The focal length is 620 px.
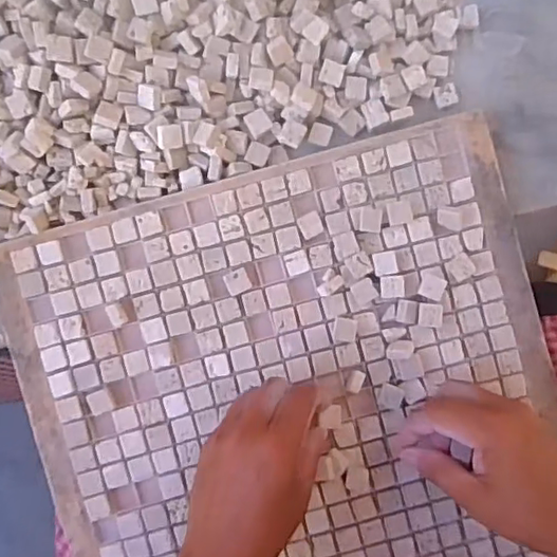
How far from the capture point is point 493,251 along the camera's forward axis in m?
0.42

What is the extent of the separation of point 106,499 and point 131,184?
8.62 inches

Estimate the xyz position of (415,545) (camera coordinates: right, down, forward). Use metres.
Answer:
(0.095, 0.182, 0.423)

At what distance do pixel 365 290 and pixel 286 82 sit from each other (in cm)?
15.2

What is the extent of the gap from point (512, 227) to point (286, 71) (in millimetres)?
188

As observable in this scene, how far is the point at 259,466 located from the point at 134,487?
0.436 ft

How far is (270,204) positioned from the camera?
425mm

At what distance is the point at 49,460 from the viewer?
0.44m

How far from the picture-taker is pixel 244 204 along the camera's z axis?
42.7cm

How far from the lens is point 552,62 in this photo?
428mm

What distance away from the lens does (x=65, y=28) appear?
0.42m

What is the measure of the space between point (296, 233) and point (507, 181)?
15.0cm

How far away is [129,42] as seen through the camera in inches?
16.50

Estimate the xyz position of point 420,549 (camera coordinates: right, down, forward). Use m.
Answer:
(0.098, 0.185, 0.424)

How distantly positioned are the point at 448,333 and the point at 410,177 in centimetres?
10.9

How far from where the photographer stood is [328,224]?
1.382 feet

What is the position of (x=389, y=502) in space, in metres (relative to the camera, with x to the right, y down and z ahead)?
(0.077, 0.153, 0.424)

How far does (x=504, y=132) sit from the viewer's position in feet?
1.40
